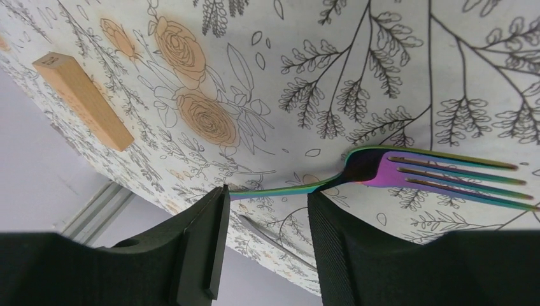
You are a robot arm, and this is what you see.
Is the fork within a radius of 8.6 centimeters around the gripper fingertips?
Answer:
yes
